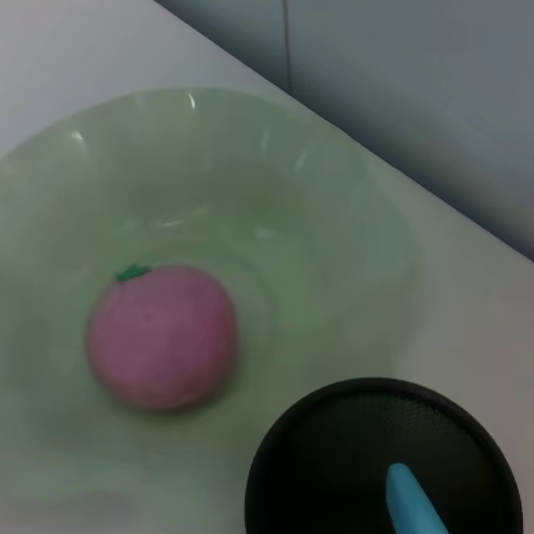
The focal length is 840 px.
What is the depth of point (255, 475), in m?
0.257
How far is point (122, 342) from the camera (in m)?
0.346
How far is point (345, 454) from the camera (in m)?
0.268
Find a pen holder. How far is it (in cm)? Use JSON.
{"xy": [341, 486], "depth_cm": 26.5}
